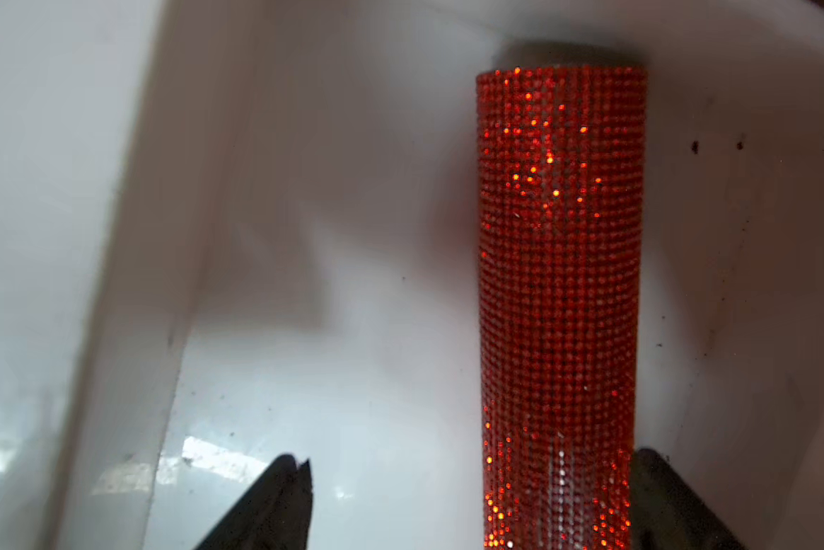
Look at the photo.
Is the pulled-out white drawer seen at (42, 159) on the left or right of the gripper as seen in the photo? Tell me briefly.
Easy: left.

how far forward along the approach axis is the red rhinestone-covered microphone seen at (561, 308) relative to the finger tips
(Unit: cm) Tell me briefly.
Close to 2.3 centimetres.

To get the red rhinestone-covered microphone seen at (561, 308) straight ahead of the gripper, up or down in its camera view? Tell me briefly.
Up, in the image.

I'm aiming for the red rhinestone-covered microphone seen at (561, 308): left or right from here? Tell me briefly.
Easy: right.

